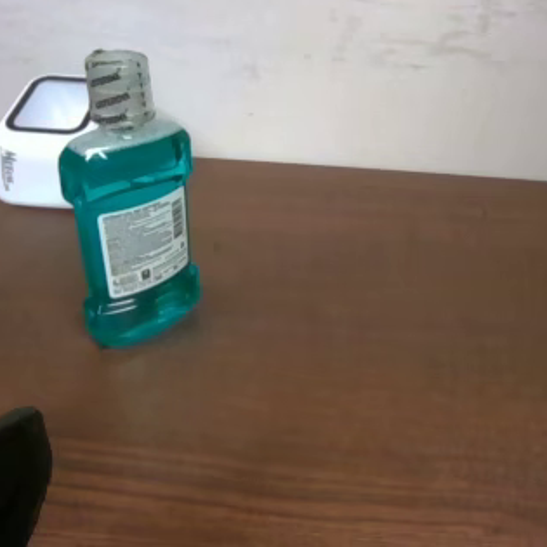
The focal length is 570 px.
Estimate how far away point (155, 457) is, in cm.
28.6
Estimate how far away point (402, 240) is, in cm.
49.6
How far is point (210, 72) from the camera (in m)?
0.59
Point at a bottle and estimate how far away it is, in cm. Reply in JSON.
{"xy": [125, 164], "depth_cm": 30.5}
